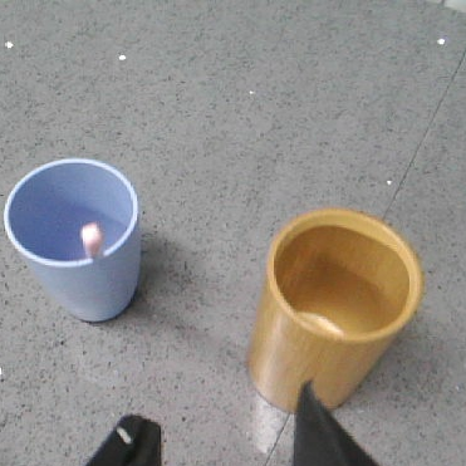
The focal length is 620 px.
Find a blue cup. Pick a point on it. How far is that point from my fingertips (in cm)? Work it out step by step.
Where the fingertips would meet: pixel (227, 456), depth: about 11.7 cm
Blue cup: pixel (63, 195), depth: about 40.4 cm
Forward = object depth - fingertip depth = 40.4 - 11.7 = 28.7 cm
Right of the fingertips: about -10.0 cm
Down from the fingertips: about -9.2 cm
Straight-line distance = sqrt(forward^2 + right^2 + down^2) = sqrt(28.7^2 + (-10.0)^2 + (-9.2)^2) = 31.8 cm
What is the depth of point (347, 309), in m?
0.416
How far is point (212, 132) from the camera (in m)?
0.542
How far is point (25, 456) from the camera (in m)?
0.404
